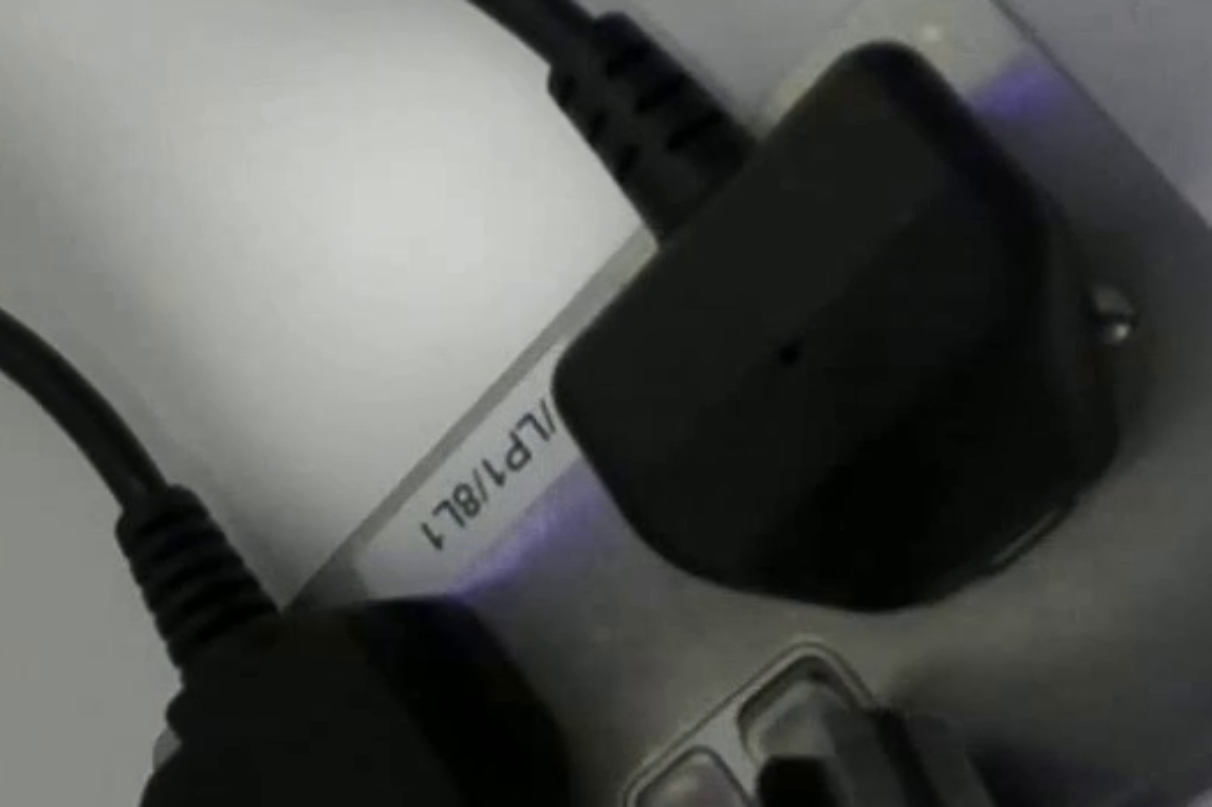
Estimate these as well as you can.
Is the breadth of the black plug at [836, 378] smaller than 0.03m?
No.
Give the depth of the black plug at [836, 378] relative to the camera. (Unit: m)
0.15
